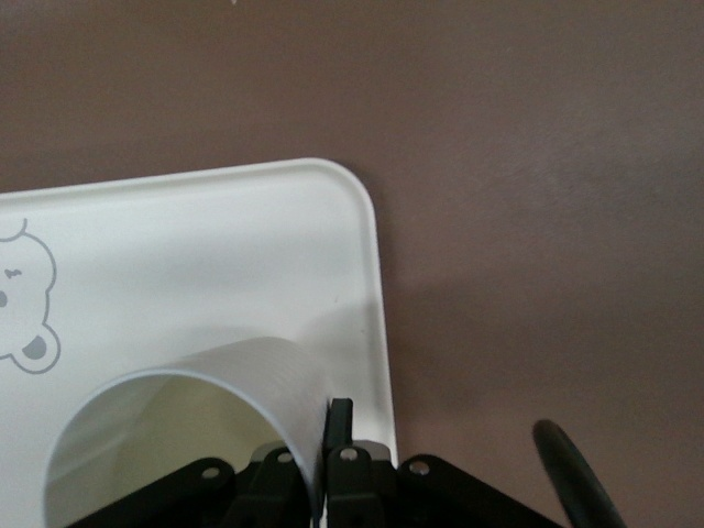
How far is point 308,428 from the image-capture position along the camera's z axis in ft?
0.436

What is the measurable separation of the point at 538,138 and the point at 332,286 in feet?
0.436

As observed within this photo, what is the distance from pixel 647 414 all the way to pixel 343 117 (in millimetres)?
230

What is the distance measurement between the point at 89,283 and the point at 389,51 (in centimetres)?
21.0

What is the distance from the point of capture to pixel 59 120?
0.235 m

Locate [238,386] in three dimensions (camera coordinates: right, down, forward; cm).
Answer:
(-3.2, 3.4, 11.8)

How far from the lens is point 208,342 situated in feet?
0.784

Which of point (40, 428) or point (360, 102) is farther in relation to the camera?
point (40, 428)

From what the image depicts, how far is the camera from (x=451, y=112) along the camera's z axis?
221 mm

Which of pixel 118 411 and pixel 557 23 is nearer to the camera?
pixel 118 411

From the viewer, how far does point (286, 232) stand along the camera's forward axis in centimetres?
22.9

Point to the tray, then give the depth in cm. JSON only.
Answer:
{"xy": [220, 248], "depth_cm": 23.3}

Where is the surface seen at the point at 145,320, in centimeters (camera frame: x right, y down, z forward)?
(-11.9, 3.1, 24.1)

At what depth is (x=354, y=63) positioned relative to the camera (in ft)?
0.729

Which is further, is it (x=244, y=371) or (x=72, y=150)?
(x=72, y=150)

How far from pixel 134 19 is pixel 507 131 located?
0.683 ft

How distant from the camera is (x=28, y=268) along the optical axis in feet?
0.794

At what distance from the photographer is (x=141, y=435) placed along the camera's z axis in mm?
148
